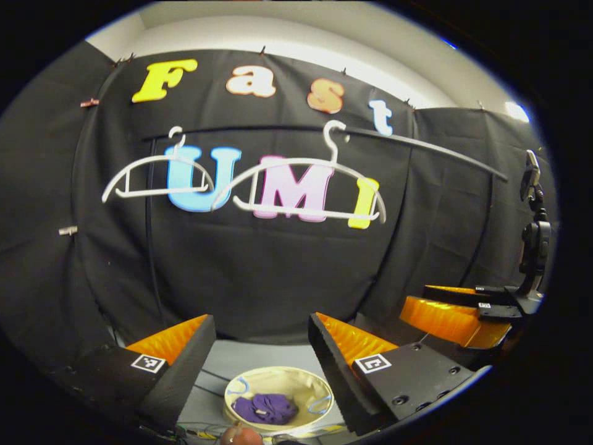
What's the distance between the point at (130,299) and the point at (234,304)? Measure in centimetres.
Answer:
56.7
Distance of the point at (101,239) from the lens? Measure in centimetres.
Answer:
55.2
What is the distance between the camera and the point at (104,246)? Measure in centimetres.
Answer:
56.9
Quick one: depth of the point at (317,101)? Measure in centimetres.
Answer:
74.7
